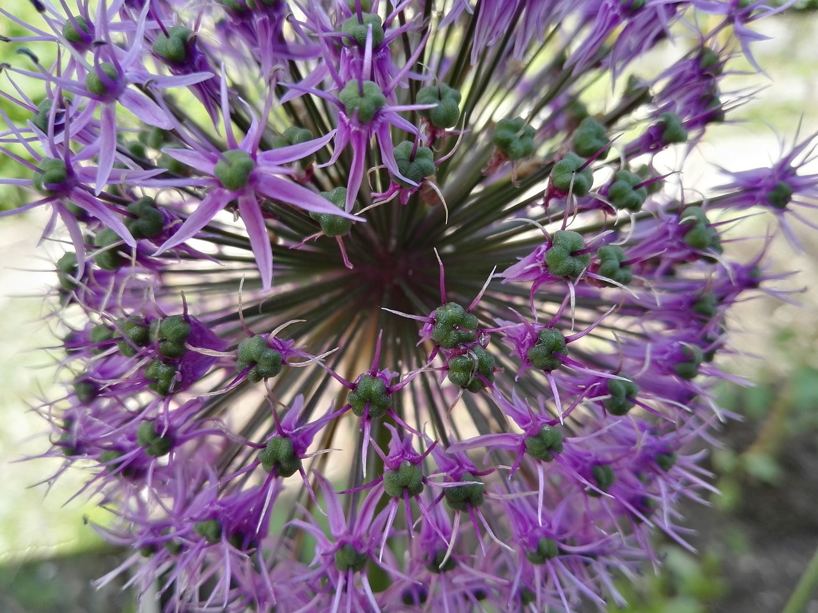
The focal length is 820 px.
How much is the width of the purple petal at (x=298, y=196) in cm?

0.2 centimetres

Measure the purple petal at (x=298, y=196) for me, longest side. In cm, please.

around 1.2 centimetres

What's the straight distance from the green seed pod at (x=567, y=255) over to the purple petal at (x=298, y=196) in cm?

I get 3.3 centimetres.

